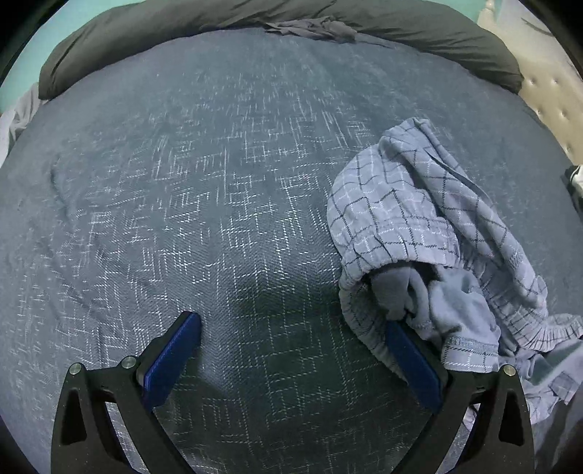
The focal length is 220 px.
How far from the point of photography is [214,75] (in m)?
0.202

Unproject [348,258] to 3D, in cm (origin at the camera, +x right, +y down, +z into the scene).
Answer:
(2.4, 0.4, 9.3)

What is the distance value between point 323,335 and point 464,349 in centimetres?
6.6

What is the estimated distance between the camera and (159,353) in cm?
6.8

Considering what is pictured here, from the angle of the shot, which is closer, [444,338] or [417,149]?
[444,338]

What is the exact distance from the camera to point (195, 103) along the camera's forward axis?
0.174 metres

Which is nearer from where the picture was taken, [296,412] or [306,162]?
[296,412]

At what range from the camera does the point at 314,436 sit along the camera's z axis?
0.082 metres

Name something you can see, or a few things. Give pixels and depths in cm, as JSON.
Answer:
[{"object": "blue bedspread", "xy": [226, 190], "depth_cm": 13.3}]

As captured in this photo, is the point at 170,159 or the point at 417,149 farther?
the point at 170,159

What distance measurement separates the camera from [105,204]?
12.3 centimetres

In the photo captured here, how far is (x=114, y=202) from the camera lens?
0.125 meters

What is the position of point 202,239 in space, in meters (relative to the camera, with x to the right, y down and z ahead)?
(-0.050, -0.005, 0.119)

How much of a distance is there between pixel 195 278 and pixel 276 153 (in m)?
0.098

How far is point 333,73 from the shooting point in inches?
8.73

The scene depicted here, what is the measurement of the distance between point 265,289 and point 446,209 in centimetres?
10.1

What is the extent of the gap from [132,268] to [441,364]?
159mm

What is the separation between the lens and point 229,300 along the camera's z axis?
0.107 m
